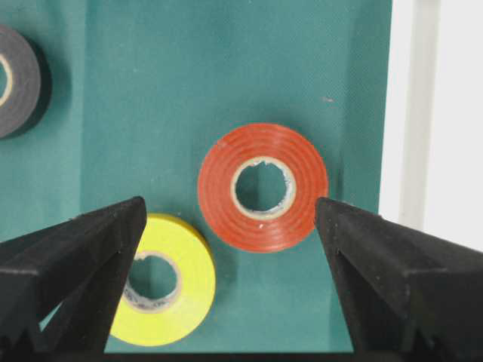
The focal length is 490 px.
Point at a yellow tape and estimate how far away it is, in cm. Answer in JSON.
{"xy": [161, 322], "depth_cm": 27.6}
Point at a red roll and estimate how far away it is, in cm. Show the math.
Location: (272, 230)
Edges: (236, 246), (286, 127)
Size in pixels = sqrt((286 - 236)^2 + (246 - 127)^2) = 129 px
Real size ≈ 7.1 cm
Distance = focal length * real size / size in pixels = 490 * 7.1 / 129 = 27.0 cm
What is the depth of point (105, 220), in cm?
12.1
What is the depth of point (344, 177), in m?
0.287
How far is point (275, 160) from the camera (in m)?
0.268
